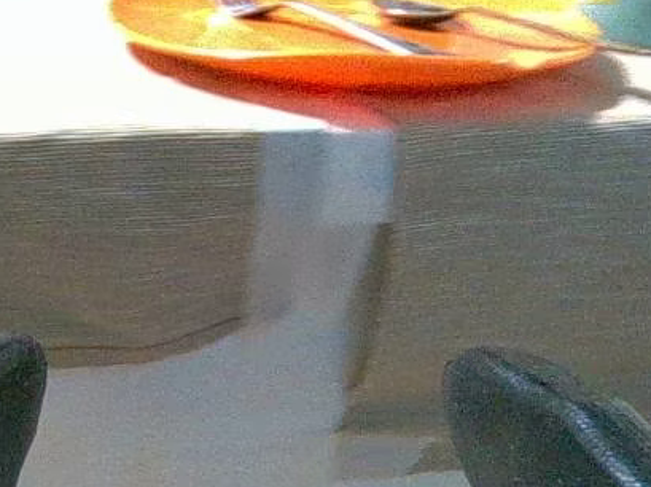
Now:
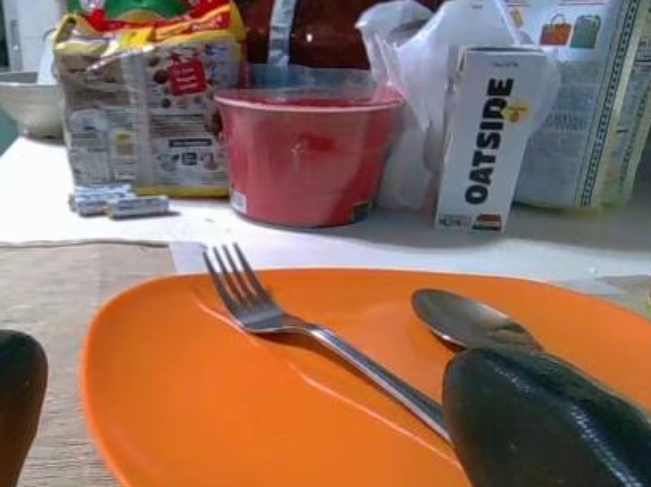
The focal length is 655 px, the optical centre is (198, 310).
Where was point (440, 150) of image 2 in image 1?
out of view
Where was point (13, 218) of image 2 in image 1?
out of view
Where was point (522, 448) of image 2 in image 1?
on the gripper
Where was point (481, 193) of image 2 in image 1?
out of view
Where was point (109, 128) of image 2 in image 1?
out of view
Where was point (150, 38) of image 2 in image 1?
out of view
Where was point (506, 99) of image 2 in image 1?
out of view
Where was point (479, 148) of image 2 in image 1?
out of view
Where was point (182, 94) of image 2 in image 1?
out of view
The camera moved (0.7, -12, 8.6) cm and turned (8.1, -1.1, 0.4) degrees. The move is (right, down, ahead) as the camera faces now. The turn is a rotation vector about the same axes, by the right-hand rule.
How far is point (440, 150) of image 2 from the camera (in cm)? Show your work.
In image 1: out of view, so can't triangulate
Depth by eye ~ 41.8 cm
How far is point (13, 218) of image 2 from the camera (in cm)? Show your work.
In image 1: out of view, so can't triangulate
Depth by eye ~ 46.5 cm
